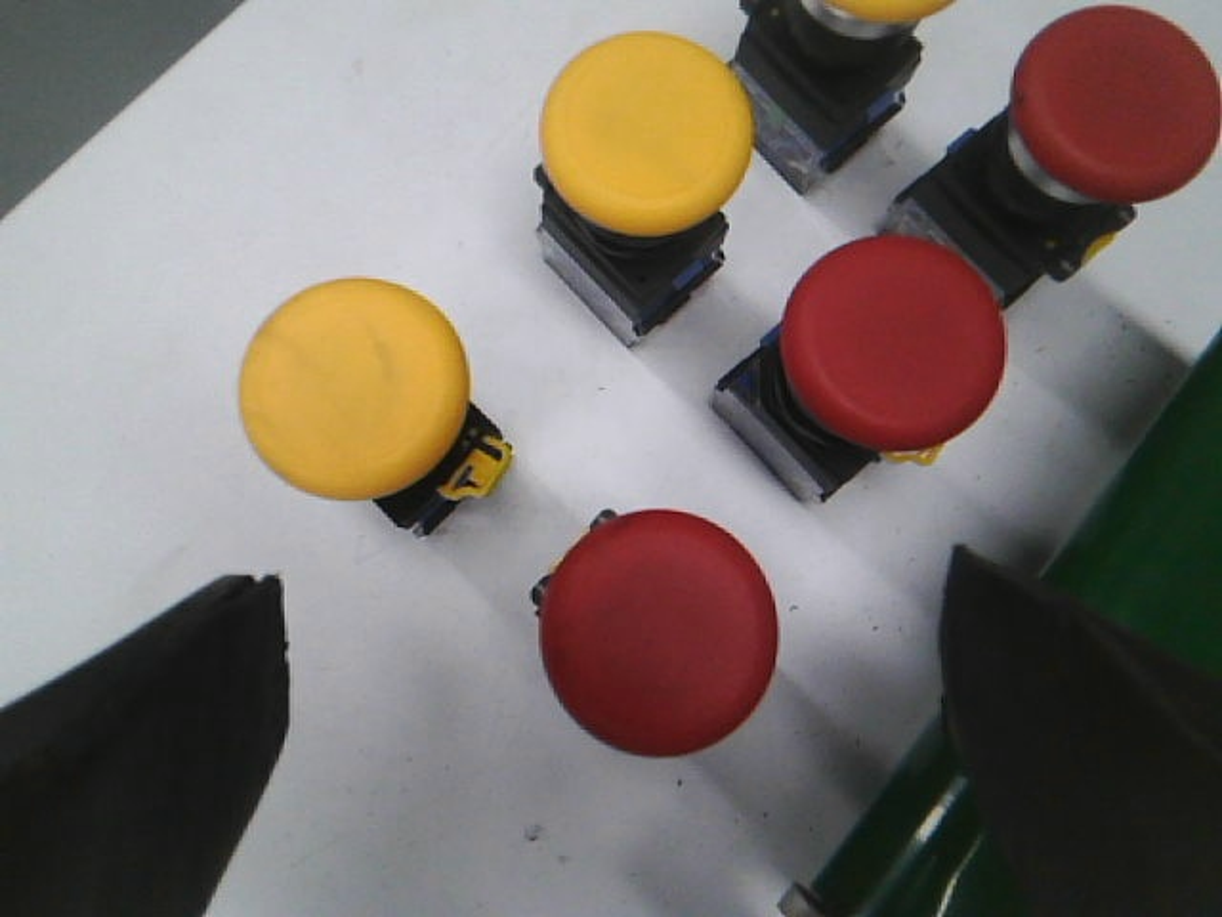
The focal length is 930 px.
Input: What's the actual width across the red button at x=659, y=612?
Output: approx. 3.7 cm
